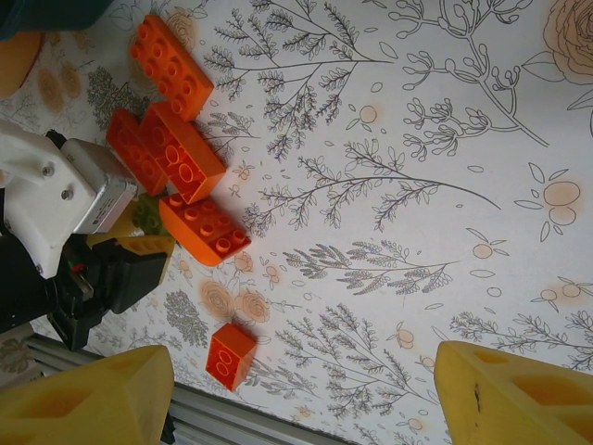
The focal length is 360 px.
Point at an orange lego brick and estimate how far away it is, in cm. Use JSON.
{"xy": [159, 53], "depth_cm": 23.4}
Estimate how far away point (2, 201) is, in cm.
20.4
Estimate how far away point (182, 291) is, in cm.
33.2
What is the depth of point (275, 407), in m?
0.318
